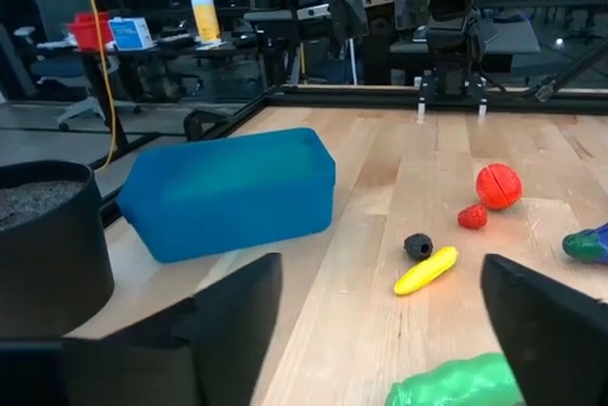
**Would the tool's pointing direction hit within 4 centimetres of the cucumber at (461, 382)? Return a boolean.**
False

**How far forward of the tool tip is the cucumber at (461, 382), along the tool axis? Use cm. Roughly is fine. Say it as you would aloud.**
Five centimetres

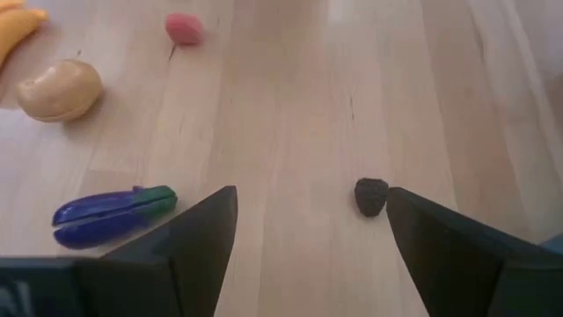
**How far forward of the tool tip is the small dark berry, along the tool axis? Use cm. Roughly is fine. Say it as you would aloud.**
Eight centimetres

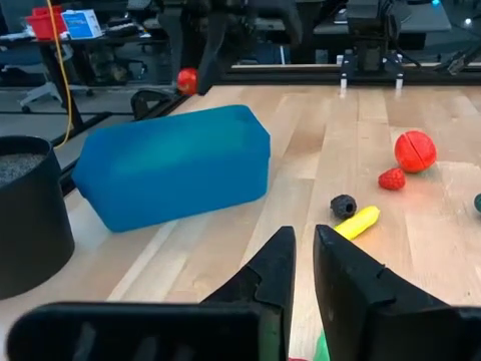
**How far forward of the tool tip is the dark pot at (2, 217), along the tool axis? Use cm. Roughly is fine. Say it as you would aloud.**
Ten centimetres

